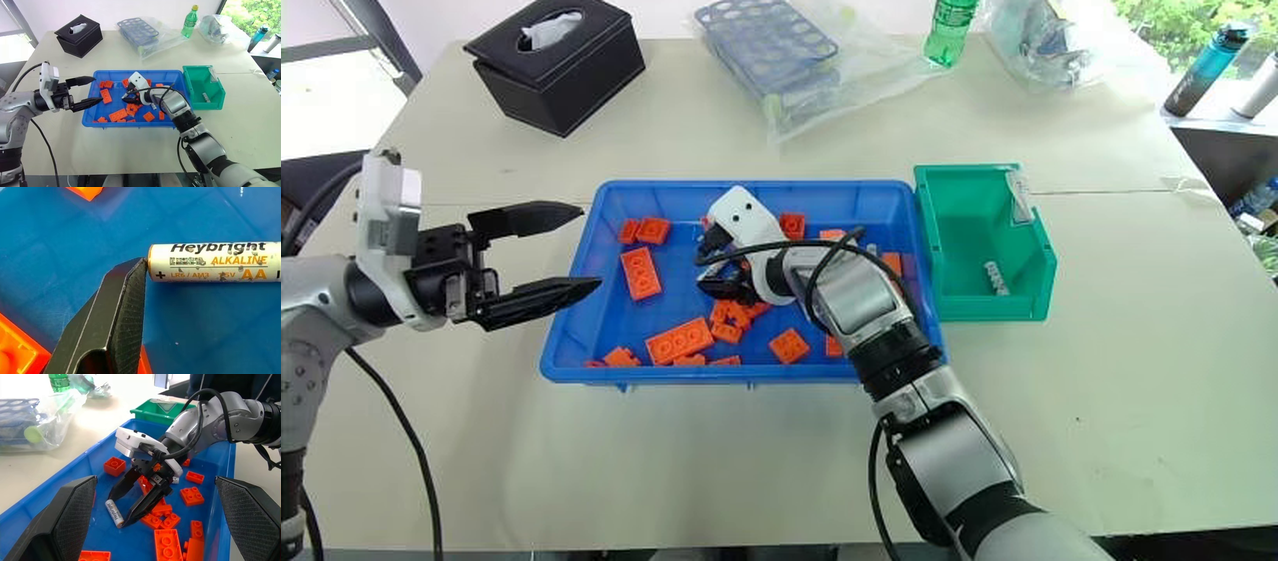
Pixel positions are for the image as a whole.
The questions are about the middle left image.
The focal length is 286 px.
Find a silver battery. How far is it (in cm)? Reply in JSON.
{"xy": [217, 263], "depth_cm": 10.1}
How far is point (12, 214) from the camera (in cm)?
14.2
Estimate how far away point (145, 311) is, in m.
0.110
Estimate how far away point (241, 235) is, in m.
0.118
